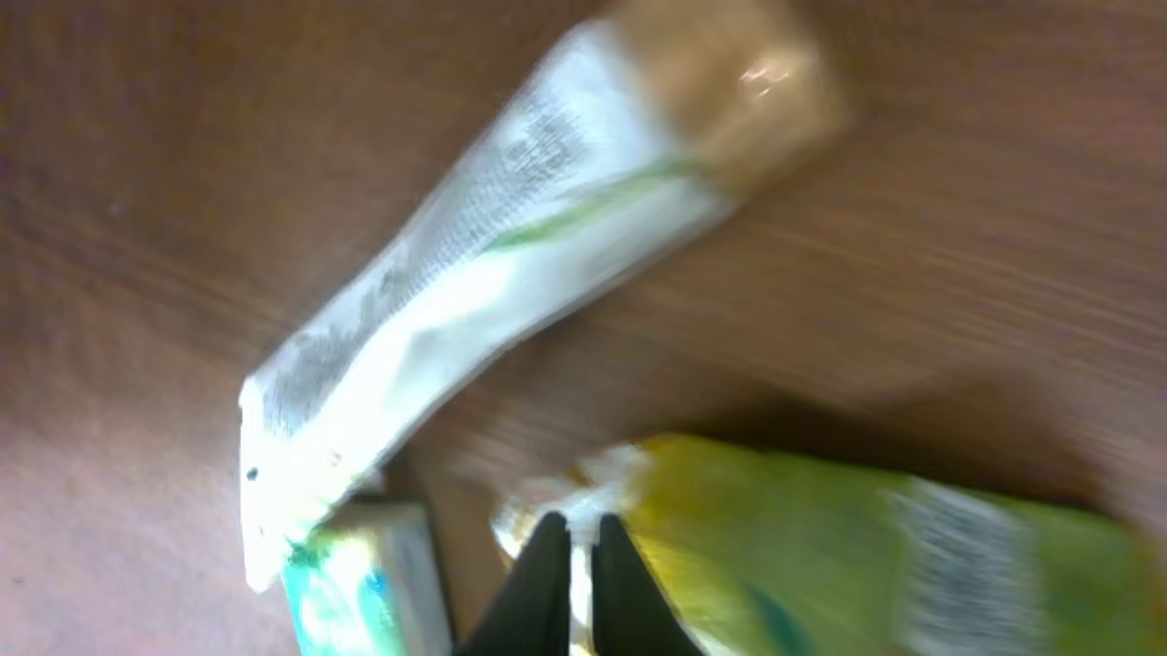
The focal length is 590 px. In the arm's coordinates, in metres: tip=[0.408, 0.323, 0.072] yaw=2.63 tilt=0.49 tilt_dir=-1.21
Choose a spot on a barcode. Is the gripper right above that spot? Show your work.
Barcode: at (970, 616)
Spot straight below the gripper: (667, 439)
Gap right in the image ≈ 0.067 m
Gap up in the image ≈ -0.029 m
Image right, in the arm's axes = (cos(yaw), sin(yaw)) = (cos(2.63), sin(2.63)) = (-0.872, 0.490)
Image up, in the arm's axes = (-sin(yaw), cos(yaw)) = (-0.490, -0.872)
Move = gap right · image right + gap up · image up = 0.067 · (-0.872, 0.490) + (-0.029) · (-0.490, -0.872) = (-0.044, 0.058) m
New position = tip + move = (0.408, 0.323) + (-0.044, 0.058) = (0.364, 0.381) m
Distance to move = √((-0.044)² + 0.058²) = 0.073 m
Lined up (within 0.02 m)? 0.073 ≥ 0.02, so no
